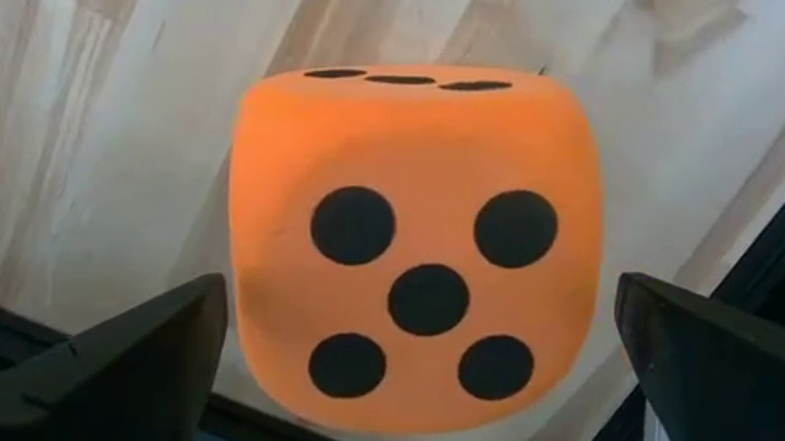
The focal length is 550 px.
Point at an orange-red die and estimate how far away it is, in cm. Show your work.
Pixel: (411, 242)
Edge pixels: (230, 250), (599, 250)
Size in the image = 599 - 230 = 369 px
True size: about 7.6 cm
Depth = focal length * true size / size in the image = 550 * 7.6 / 369 = 11.3 cm
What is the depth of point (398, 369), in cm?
11.8
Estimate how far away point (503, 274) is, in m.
0.11
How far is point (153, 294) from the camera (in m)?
0.20
